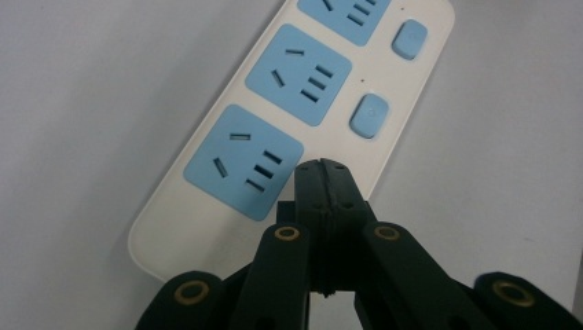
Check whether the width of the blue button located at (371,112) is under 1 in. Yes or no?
Yes
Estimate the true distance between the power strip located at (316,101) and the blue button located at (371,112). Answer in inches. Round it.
1 in
